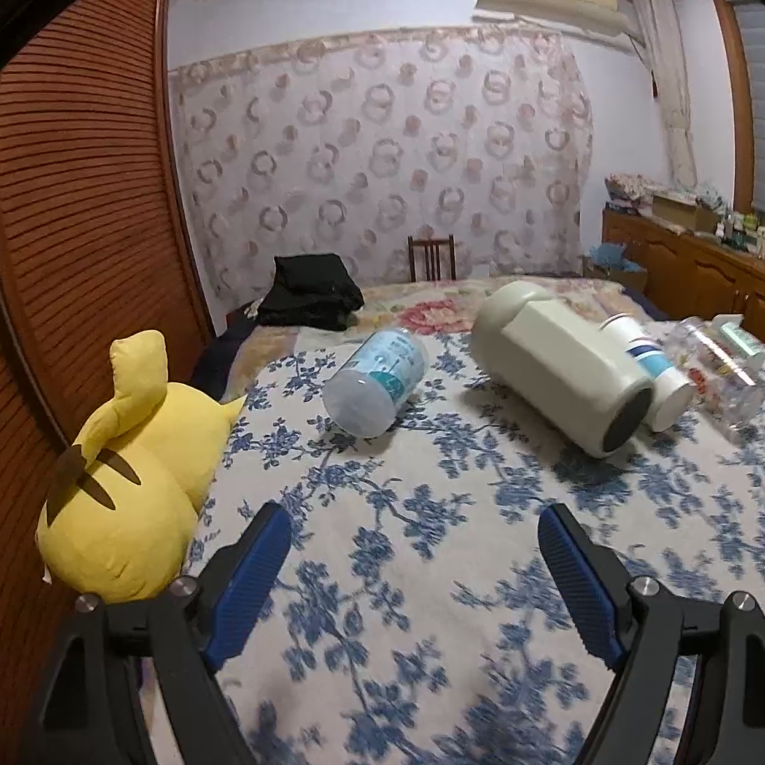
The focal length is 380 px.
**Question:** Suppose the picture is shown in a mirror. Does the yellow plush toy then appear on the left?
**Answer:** no

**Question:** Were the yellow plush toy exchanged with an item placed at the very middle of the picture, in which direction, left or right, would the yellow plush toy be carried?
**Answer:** right

